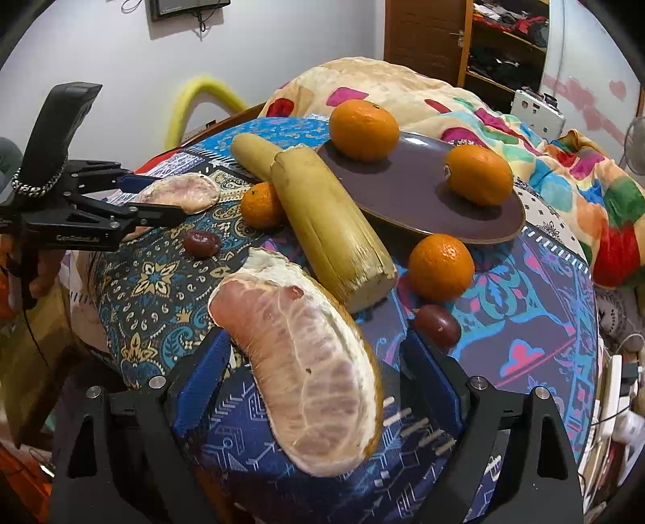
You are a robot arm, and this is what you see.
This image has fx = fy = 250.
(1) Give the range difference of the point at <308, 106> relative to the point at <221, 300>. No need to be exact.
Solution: around 45 cm
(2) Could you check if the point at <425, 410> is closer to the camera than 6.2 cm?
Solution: no
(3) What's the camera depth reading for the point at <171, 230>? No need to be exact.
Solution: around 18 cm
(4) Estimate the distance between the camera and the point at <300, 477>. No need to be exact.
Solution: around 7 cm
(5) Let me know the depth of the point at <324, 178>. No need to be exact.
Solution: around 13 cm
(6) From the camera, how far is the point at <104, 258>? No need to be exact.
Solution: around 15 cm
